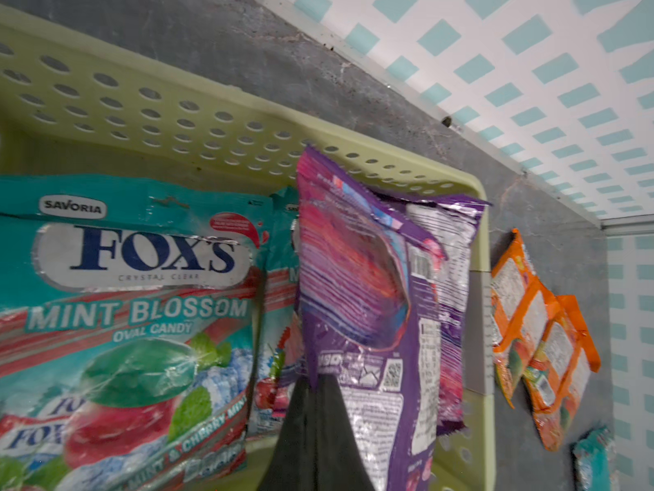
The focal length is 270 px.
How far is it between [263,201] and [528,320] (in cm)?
37.5

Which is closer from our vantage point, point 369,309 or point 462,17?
point 369,309

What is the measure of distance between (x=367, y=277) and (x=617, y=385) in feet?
2.686

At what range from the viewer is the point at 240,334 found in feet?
0.539

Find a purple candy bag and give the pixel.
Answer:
[354,277]

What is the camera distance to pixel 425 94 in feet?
1.149

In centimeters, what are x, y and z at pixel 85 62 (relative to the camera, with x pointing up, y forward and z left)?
(6.1, 9.1, 8.6)

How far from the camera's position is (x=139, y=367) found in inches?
5.14

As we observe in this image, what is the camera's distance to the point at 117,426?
0.124 metres

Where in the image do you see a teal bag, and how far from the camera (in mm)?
(107, 297), 123 mm

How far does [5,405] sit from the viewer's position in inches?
3.92

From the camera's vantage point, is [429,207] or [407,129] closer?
[429,207]

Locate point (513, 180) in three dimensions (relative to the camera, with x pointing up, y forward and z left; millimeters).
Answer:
(90, 416, -272)

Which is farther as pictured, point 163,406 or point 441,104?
point 441,104

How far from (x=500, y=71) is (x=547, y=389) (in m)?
0.378

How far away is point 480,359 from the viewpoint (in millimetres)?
202

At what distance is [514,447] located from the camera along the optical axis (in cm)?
36.6

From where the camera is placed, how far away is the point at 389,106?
0.285 meters

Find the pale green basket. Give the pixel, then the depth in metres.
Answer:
(154, 107), 0.113 metres

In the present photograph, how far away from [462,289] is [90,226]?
0.216 meters
